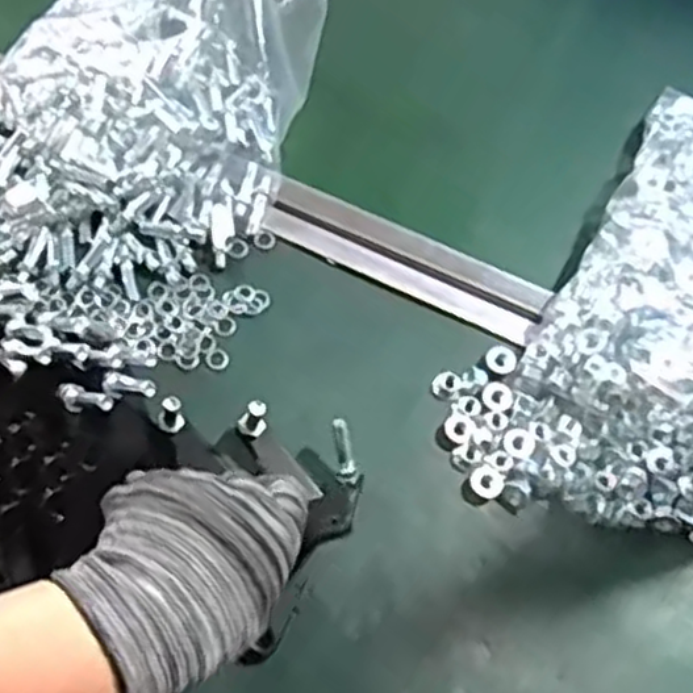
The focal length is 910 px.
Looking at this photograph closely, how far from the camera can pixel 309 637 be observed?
45.0cm

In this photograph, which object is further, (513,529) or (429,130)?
(429,130)

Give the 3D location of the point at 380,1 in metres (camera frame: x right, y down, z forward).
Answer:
(0.023, -0.233, 0.609)

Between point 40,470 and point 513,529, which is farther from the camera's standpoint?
point 513,529

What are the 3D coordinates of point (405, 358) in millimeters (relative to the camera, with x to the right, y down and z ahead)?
(33, 7, 517)

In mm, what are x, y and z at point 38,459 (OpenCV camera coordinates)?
(-149, 55, 433)

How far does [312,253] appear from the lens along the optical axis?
542mm

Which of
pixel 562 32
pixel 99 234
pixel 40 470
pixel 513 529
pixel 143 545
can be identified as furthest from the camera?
pixel 562 32

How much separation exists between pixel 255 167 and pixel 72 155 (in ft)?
0.366

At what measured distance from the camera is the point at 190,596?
0.354 m

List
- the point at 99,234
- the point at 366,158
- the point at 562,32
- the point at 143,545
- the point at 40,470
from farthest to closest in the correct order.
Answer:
the point at 562,32 → the point at 366,158 → the point at 99,234 → the point at 40,470 → the point at 143,545

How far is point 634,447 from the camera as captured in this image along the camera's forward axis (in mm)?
495

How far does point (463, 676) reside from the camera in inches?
17.67

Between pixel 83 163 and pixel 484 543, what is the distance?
321 mm

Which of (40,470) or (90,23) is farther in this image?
(90,23)

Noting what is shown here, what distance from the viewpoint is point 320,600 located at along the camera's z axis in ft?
1.500

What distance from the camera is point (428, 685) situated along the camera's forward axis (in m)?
0.446

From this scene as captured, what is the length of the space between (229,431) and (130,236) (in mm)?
137

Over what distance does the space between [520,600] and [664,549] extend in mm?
82

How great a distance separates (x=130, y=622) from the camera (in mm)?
337

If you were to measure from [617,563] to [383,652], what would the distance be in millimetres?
129

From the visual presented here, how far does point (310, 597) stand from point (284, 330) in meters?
0.150

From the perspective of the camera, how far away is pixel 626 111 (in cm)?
61.4
